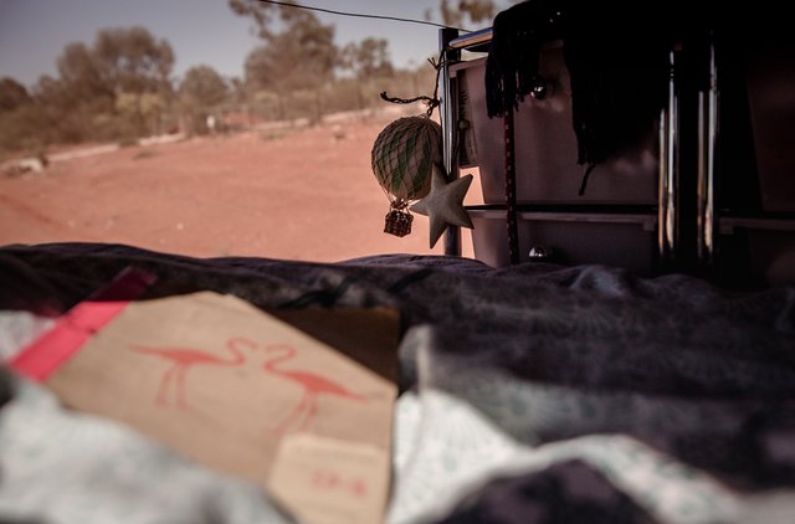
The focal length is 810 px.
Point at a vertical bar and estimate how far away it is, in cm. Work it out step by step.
Position in the image: (449, 122)
Edges: (446, 27), (454, 253)
Apparent size = sqrt((454 - 446)**2 + (253 - 27)**2) = 226 px
True size ~ 28.0 cm
Depth = focal length * true size / apparent size = 810 * 28.0 / 226 = 100.4 cm
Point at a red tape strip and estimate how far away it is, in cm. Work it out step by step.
Position in the image: (80, 325)
Edges: (19, 373), (147, 272)
Apparent size = sqrt((147 - 19)**2 + (373 - 272)**2) = 163 px
True size ~ 10.6 cm
Depth = focal length * true size / apparent size = 810 * 10.6 / 163 = 52.7 cm
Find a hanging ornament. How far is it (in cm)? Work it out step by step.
Position in the image: (406, 167)
Edges: (393, 234), (415, 117)
Apparent size = sqrt((415 - 393)**2 + (234 - 117)**2) = 119 px
True size ~ 14.4 cm
Depth = focal length * true size / apparent size = 810 * 14.4 / 119 = 98.0 cm
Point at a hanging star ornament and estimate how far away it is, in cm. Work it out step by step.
Position in the image: (445, 204)
Edges: (432, 247), (442, 170)
Apparent size = sqrt((442 - 432)**2 + (247 - 170)**2) = 78 px
True size ~ 9.2 cm
Depth = focal length * true size / apparent size = 810 * 9.2 / 78 = 95.5 cm
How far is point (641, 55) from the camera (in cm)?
75.2
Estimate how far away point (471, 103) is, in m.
0.982
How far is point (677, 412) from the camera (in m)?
0.494
